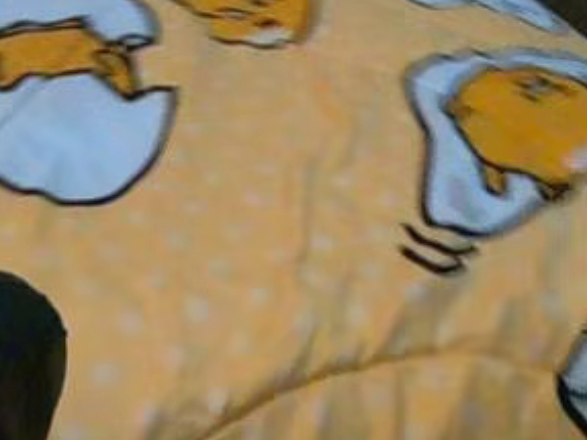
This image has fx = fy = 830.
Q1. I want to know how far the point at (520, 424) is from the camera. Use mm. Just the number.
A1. 369

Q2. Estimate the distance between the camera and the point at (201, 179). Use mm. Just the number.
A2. 415

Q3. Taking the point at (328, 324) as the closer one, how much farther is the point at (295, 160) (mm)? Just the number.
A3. 78

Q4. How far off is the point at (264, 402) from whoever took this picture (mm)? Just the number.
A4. 333

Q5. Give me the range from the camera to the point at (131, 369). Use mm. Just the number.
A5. 323

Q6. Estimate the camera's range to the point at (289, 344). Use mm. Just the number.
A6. 349

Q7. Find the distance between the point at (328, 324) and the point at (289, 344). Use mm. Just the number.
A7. 22

